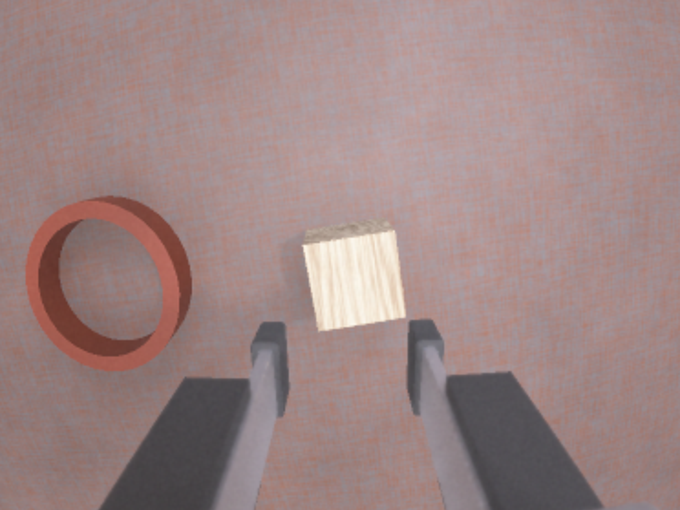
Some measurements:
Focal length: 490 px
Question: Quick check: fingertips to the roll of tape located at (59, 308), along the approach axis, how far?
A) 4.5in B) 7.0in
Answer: A) 4.5in

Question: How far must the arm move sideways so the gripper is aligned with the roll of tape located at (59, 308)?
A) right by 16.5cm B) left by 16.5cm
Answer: B) left by 16.5cm

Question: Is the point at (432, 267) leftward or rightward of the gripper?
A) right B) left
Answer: A) right

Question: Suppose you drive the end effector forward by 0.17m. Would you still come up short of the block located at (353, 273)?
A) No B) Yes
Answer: A) No

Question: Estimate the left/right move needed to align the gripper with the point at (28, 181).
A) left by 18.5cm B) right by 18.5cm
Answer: A) left by 18.5cm

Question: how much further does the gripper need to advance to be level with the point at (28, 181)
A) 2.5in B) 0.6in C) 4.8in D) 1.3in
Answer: C) 4.8in

